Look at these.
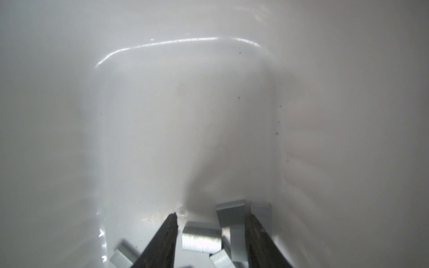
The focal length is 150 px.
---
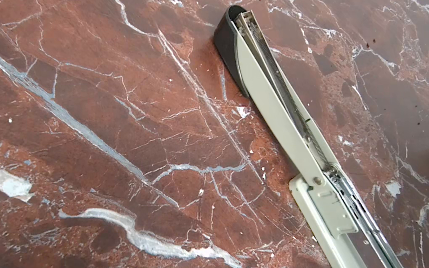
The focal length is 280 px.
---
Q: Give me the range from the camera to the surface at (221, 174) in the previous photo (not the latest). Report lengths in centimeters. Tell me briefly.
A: It's about 10.1 cm away.
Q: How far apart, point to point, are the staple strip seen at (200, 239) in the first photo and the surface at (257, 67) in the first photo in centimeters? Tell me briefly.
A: Estimated: 11.1 cm.
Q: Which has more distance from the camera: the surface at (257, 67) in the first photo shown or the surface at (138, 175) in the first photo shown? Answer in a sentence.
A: The farther one is the surface at (138, 175) in the first photo shown.
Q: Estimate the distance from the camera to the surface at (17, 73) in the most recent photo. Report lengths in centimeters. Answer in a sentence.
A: The camera is 16.1 cm from the surface at (17, 73) in the most recent photo.
